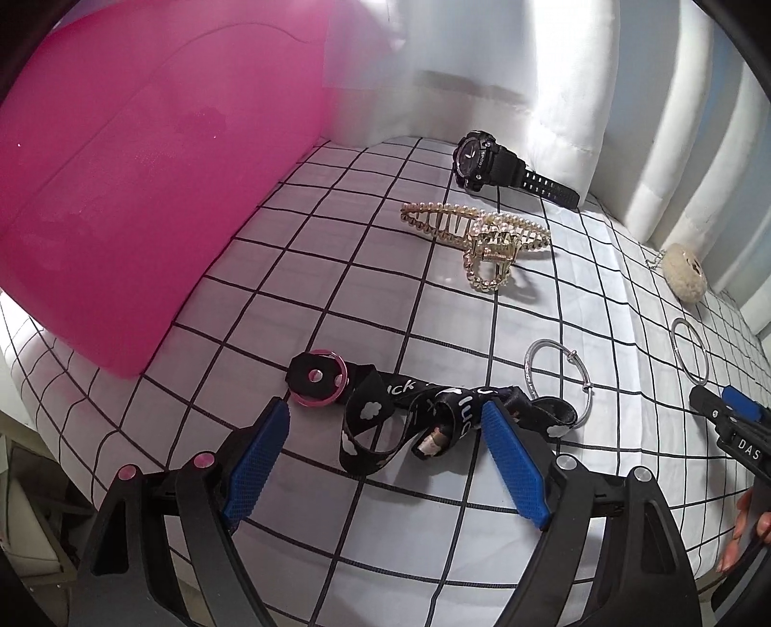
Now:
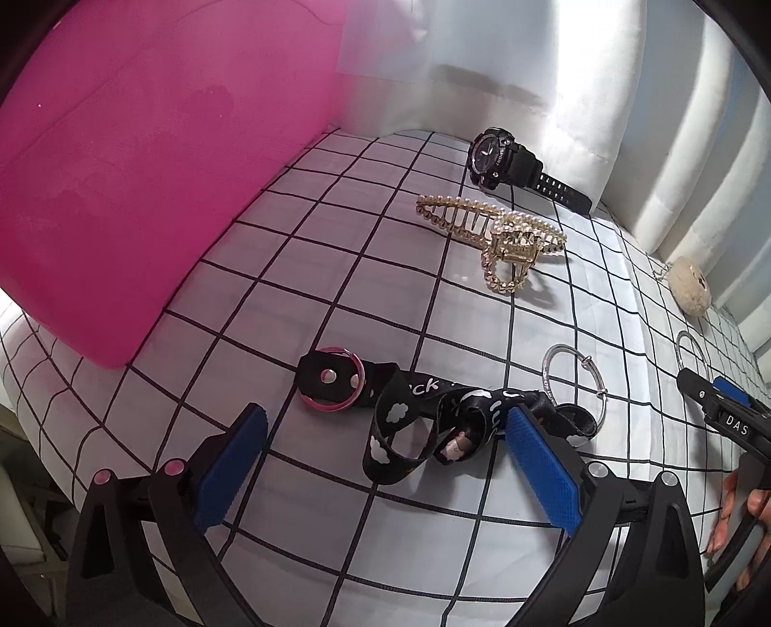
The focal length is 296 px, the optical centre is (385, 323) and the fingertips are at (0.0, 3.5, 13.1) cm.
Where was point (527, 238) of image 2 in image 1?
[503, 237]
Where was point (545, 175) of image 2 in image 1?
[531, 173]
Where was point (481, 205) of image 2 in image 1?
[461, 208]
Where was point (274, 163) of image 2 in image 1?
[269, 180]
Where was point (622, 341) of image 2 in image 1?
[611, 331]
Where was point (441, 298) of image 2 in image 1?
[425, 299]
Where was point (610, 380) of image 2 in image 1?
[598, 371]
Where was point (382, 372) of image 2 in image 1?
[362, 372]
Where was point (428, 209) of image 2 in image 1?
[412, 215]
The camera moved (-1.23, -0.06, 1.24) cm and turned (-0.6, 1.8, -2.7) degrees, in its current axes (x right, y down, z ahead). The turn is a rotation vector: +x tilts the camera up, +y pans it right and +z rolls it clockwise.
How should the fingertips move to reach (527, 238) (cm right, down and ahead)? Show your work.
Same point in image 1: (503, 237)
Lens distortion: too large to triangulate
Estimated depth ~ 14.1 cm
Right of the camera ~ 7.6 cm
Down from the camera ~ -4.6 cm
From the fingertips = (right, down, depth) - fingertips = (7.6, -4.6, 14.1) - (0.0, 3.5, 13.1) = (7.6, -8.1, 1.0) cm
Between the fingers? no
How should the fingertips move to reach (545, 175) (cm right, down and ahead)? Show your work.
Same point in image 1: (531, 173)
Lens distortion: too large to triangulate
Estimated depth ~ 23.9 cm
Right of the camera ~ 16.1 cm
Down from the camera ~ -14.8 cm
From the fingertips = (right, down, depth) - fingertips = (16.1, -14.8, 23.9) - (0.0, 3.5, 13.1) = (16.1, -18.3, 10.8) cm
Between the fingers? no
